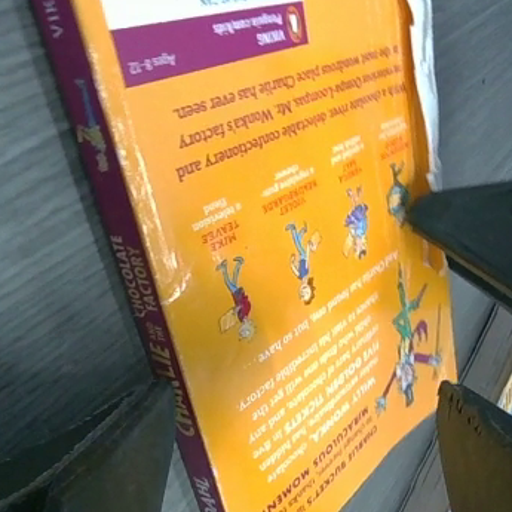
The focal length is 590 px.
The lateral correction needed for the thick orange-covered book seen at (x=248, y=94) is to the left.
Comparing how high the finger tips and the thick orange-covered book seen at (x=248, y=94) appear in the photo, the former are lower.
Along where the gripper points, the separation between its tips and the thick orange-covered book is 45 millimeters.
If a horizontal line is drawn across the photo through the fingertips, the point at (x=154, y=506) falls below it.
